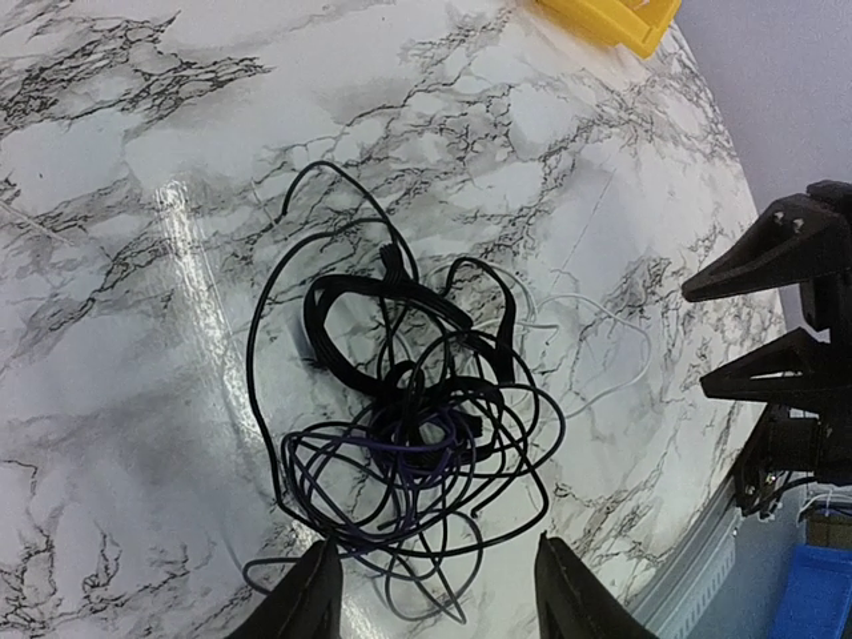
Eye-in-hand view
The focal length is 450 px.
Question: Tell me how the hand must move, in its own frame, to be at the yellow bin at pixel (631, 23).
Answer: Right 15.6 cm, then up 19.3 cm, then forward 29.5 cm.

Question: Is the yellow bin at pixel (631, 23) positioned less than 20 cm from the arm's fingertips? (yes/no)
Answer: No.

